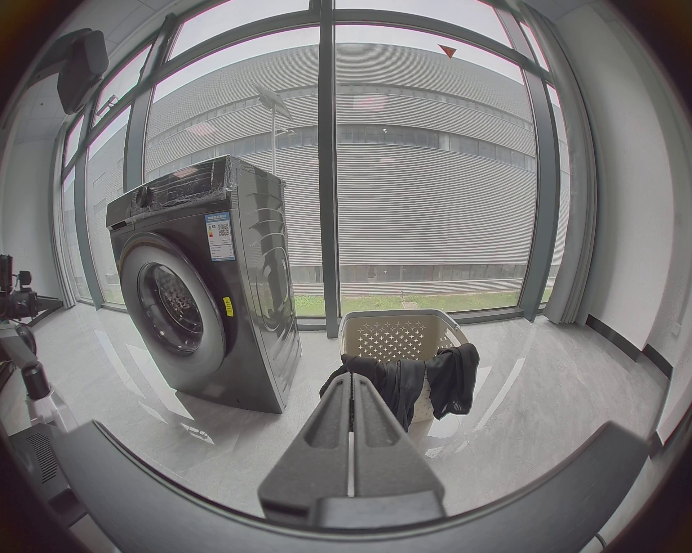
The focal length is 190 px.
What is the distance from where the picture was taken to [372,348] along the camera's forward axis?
70.2 centimetres

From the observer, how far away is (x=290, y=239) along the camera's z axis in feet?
3.358

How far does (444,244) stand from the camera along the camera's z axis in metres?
1.037

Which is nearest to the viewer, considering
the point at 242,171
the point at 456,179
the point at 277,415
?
the point at 242,171

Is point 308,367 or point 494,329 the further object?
point 494,329

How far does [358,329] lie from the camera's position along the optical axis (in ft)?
2.205

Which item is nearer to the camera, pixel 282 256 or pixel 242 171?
pixel 242 171

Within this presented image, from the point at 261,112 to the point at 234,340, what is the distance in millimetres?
1162

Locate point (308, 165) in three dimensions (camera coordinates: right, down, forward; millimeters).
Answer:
(-205, -593, 889)

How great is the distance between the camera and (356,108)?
76.4cm

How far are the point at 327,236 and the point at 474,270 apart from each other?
3.181 feet

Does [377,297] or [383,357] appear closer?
[383,357]

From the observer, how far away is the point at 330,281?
0.942 metres

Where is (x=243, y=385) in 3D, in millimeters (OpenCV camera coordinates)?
(-343, 360, 519)

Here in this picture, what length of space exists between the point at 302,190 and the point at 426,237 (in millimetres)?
738

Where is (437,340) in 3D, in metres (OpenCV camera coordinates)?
(0.341, 0.239, 0.641)

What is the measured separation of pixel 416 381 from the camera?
40.0 centimetres

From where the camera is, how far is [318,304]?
45.46 inches

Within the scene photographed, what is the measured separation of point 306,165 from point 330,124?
256 millimetres

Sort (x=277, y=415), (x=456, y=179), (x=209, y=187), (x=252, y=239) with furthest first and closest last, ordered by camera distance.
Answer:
(x=456, y=179) → (x=277, y=415) → (x=252, y=239) → (x=209, y=187)

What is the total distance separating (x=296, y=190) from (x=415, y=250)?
0.748m

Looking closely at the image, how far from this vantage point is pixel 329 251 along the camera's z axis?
890mm

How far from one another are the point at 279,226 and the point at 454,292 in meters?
1.119
